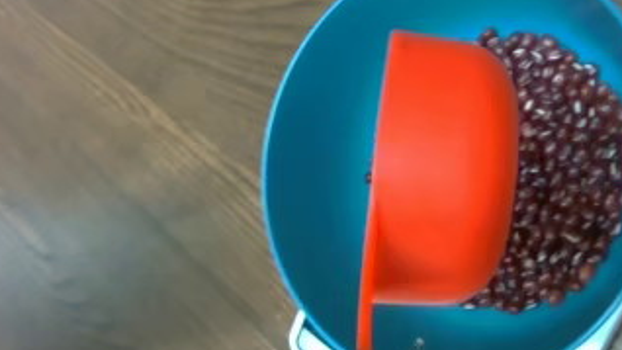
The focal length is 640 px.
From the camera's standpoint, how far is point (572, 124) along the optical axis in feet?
0.81

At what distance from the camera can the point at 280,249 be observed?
10.81 inches

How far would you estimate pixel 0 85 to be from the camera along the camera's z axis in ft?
2.12

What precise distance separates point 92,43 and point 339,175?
33.8cm

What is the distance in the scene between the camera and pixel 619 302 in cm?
18.5

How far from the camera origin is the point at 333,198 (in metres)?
0.30

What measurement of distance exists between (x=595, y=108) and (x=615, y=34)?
1.65 inches

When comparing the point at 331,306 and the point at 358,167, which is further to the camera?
the point at 358,167

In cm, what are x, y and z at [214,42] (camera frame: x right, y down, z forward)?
(-6.7, -9.5, 46.7)

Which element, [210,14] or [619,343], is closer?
[619,343]

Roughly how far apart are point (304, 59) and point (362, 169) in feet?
0.21

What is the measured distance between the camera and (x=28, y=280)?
22.77 inches

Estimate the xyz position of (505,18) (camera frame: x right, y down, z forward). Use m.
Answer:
(0.086, -0.068, 0.269)

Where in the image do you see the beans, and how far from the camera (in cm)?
[574,202], 24.7 cm

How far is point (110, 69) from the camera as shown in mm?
539

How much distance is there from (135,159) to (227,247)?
0.399 ft

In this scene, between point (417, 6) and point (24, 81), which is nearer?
point (417, 6)

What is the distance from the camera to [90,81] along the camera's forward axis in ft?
1.82

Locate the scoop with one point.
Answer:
(435, 198)
